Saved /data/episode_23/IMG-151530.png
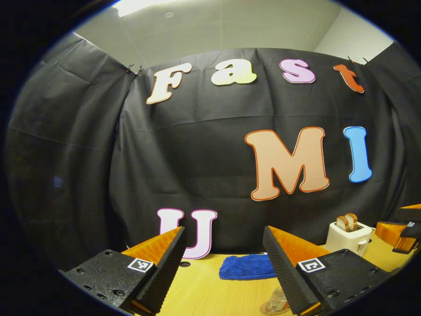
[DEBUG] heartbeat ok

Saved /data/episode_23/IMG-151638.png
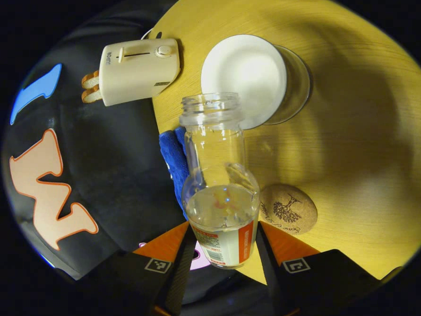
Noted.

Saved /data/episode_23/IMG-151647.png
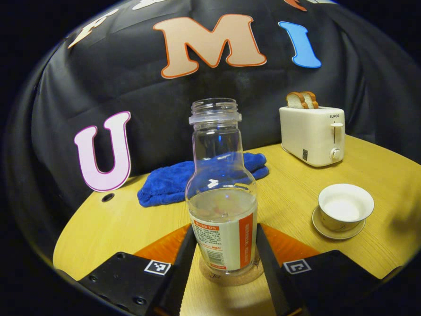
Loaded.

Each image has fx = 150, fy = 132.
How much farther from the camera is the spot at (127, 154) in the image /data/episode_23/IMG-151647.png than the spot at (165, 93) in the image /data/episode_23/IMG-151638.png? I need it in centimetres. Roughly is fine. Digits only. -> 9
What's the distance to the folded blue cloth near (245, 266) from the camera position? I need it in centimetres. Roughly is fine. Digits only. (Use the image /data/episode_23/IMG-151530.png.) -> 39
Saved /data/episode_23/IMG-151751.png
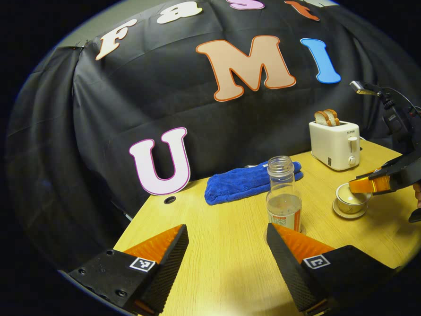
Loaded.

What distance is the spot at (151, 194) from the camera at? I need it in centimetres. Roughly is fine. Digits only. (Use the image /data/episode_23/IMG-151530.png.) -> 66
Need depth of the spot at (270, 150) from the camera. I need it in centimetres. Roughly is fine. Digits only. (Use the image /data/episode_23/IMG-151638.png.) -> 16
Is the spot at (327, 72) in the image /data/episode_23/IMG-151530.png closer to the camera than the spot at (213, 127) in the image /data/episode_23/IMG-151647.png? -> no
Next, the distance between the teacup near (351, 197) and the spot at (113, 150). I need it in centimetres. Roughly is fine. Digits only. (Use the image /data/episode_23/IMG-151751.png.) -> 87
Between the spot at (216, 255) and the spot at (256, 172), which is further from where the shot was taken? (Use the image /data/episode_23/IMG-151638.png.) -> spot at (256, 172)
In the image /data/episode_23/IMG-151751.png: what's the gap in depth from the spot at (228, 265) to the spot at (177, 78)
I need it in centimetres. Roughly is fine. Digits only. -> 29
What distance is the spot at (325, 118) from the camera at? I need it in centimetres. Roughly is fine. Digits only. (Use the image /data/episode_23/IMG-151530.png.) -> 52
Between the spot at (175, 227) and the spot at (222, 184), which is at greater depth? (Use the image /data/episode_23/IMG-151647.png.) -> spot at (175, 227)
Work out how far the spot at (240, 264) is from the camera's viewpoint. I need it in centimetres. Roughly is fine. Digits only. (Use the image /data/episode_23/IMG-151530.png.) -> 41
